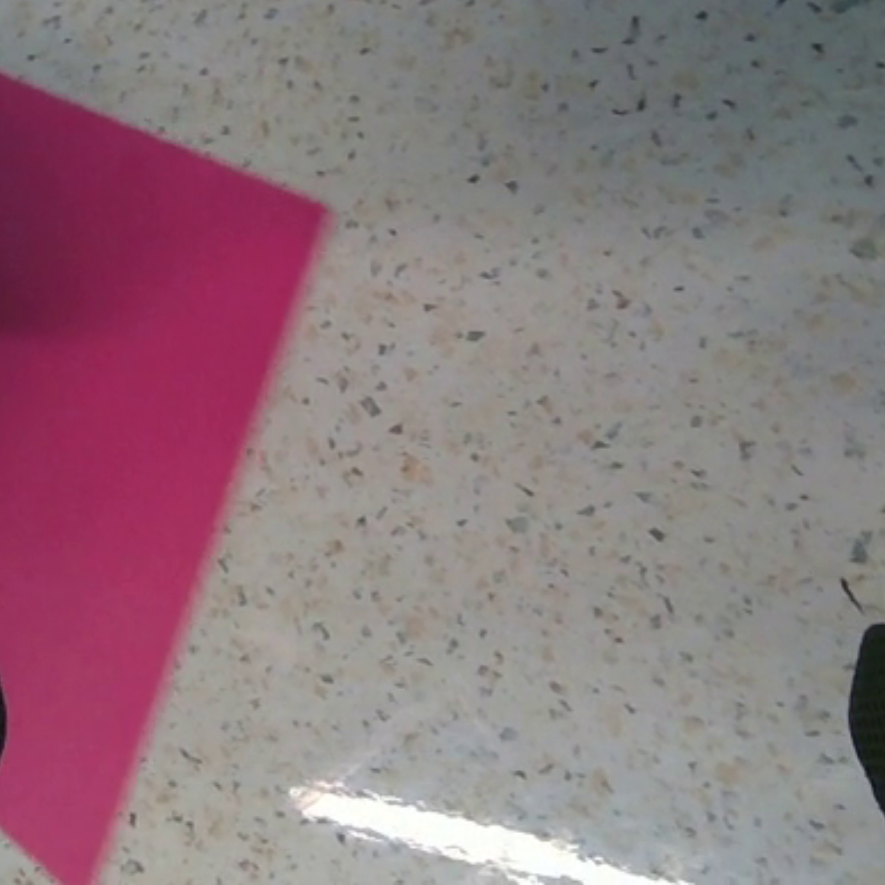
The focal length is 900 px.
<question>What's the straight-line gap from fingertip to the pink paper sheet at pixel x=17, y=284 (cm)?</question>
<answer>approx. 18.7 cm</answer>
